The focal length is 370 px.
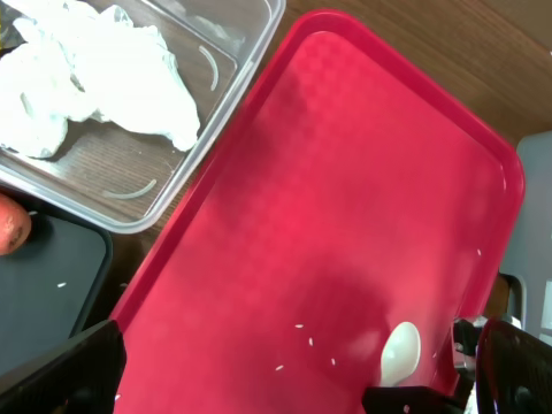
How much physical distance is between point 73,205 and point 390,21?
342 millimetres

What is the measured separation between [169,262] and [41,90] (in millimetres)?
144

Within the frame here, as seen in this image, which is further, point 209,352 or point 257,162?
point 257,162

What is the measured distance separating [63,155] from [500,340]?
0.979 feet

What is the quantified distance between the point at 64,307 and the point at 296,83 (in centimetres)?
25.7

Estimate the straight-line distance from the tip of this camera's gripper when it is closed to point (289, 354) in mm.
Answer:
235

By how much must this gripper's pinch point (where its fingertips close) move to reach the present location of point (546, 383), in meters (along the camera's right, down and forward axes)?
(0.045, 0.000, -0.027)

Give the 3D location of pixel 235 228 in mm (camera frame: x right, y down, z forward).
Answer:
(-33, 17, 311)

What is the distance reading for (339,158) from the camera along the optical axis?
1.130 feet

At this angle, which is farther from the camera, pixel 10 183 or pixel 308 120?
pixel 308 120

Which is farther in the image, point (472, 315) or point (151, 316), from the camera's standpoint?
point (472, 315)

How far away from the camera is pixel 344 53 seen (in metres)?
0.357

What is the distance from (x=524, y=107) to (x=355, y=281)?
307 mm

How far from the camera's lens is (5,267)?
0.267m

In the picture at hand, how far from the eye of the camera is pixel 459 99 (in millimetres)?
394

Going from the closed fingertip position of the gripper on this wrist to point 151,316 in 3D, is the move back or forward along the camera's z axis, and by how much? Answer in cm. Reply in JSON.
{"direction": "forward", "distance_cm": 19.3}

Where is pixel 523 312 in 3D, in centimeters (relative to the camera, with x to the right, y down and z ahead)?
(24.5, 10.4, 34.6)

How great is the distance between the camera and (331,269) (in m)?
0.330

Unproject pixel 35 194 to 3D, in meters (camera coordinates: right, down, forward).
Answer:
(-0.151, -0.008, 0.248)

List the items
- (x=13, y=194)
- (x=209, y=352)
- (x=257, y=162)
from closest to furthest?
(x=13, y=194) < (x=209, y=352) < (x=257, y=162)

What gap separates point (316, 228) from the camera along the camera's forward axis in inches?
13.01

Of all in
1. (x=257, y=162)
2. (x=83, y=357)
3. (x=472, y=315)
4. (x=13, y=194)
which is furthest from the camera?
(x=472, y=315)

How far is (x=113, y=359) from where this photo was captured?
0.094 metres

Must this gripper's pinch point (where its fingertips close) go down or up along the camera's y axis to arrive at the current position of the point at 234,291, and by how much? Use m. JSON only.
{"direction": "down", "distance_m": 0.034}

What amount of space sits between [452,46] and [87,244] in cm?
40.9

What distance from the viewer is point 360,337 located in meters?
0.330

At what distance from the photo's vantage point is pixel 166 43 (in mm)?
283
